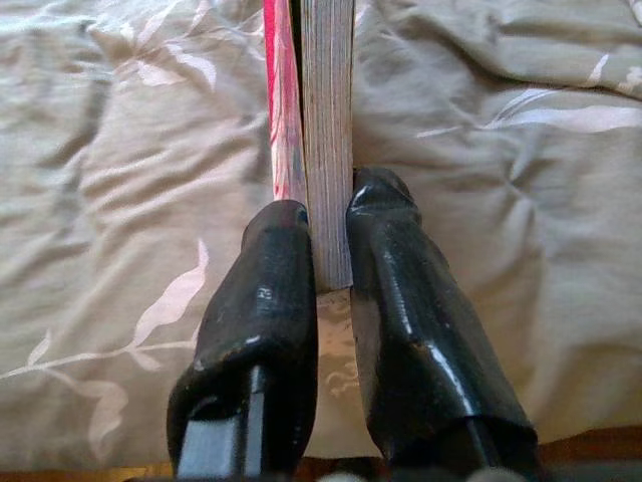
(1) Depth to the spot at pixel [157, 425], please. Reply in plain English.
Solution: Along the camera's viewing axis, the spot at pixel [157, 425] is 248 millimeters out.
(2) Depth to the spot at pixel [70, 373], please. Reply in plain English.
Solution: Along the camera's viewing axis, the spot at pixel [70, 373] is 249 millimeters out.
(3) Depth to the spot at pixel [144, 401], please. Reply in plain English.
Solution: Along the camera's viewing axis, the spot at pixel [144, 401] is 246 millimeters out.
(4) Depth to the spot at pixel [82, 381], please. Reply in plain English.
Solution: Along the camera's viewing axis, the spot at pixel [82, 381] is 249 millimeters out.
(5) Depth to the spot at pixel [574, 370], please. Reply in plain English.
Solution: Along the camera's viewing axis, the spot at pixel [574, 370] is 223 millimeters out.
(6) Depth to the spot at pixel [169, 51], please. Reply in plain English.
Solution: Along the camera's viewing axis, the spot at pixel [169, 51] is 303 millimeters out.
